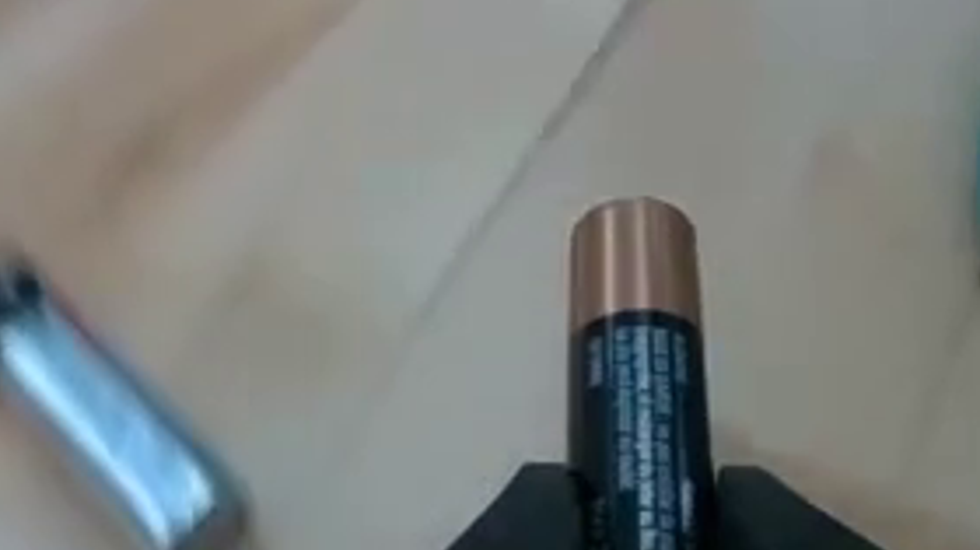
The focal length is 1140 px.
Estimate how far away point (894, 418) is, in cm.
16.9
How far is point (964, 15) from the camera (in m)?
0.228
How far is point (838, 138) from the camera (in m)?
0.204
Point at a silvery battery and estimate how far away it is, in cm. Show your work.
Pixel: (64, 380)
Edge pixels: (52, 445), (133, 372)
Size in pixels = sqrt((133 - 52)^2 + (445 - 372)^2) = 109 px
Physical size ≈ 1.3 cm
Depth = focal length * physical size / size in pixels = 1140 * 1.3 / 109 = 13.6 cm
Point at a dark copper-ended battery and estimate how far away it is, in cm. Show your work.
Pixel: (642, 460)
Edge pixels: (572, 437), (708, 437)
Size in pixels = 708 - 572 = 136 px
Physical size ≈ 1.3 cm
Depth = focal length * physical size / size in pixels = 1140 * 1.3 / 136 = 10.9 cm
